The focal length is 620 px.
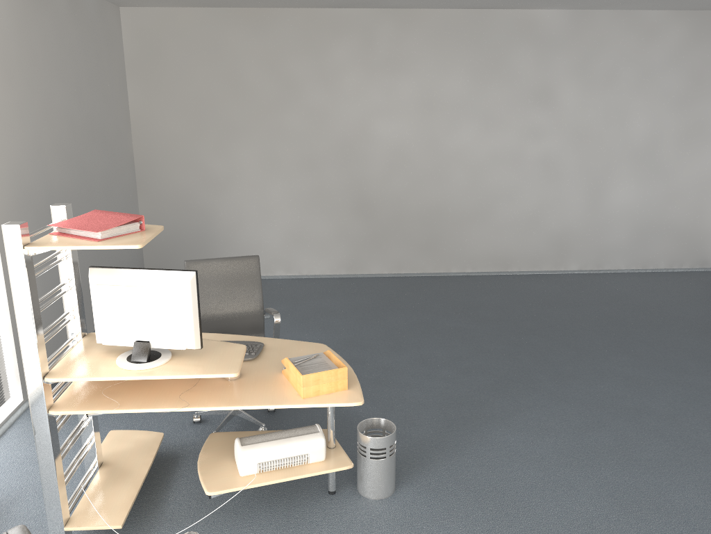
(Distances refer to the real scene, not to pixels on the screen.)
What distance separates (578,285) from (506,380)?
9.27 feet

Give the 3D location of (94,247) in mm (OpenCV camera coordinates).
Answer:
(-1066, -78, 2518)

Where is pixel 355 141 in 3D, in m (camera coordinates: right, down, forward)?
(0.00, -1.42, 6.97)

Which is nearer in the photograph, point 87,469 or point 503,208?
point 87,469

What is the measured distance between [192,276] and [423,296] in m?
4.16

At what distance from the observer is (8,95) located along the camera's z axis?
162 inches

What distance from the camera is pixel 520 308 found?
6254 millimetres

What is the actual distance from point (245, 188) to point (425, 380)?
11.4ft

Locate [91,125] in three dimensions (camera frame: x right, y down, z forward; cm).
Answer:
(-241, -129, 563)

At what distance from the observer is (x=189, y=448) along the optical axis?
3760mm

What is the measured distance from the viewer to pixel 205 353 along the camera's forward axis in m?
2.92

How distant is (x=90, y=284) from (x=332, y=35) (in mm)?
4730

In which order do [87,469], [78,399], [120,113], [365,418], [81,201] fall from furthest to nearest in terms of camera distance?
[120,113]
[81,201]
[365,418]
[87,469]
[78,399]

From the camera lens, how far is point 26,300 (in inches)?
101

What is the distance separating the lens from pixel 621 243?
7.47 meters

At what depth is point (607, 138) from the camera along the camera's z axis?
23.4 ft

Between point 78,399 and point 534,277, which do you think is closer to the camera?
point 78,399

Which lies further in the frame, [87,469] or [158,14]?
[158,14]

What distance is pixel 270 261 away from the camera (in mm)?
7279

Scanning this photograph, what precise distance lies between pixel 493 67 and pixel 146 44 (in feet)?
12.4

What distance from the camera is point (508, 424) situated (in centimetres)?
402

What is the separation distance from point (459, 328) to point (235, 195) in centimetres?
303

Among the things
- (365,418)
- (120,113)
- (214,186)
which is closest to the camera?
(365,418)
